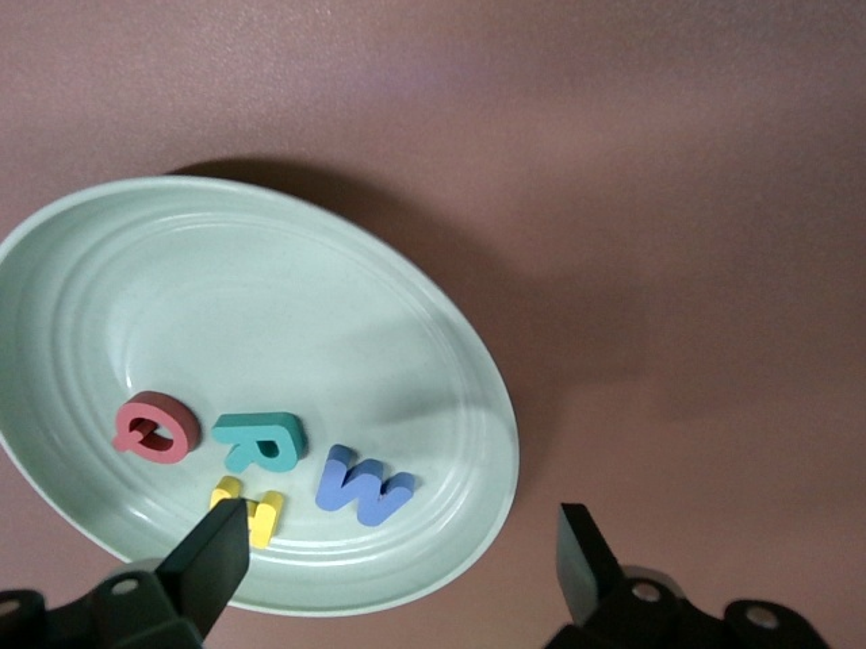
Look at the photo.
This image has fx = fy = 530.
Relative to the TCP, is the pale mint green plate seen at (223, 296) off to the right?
nope
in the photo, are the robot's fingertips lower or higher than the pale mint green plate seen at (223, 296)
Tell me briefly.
In the photo, the robot's fingertips appear lower than the pale mint green plate seen at (223, 296).
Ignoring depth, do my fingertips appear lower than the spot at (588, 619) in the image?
Nope.
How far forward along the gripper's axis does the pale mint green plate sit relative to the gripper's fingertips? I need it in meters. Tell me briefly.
Something like 0.030 m.
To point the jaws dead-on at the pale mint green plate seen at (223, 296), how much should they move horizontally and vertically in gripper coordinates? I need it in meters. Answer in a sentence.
Shift 0.066 m left and 0.072 m up.
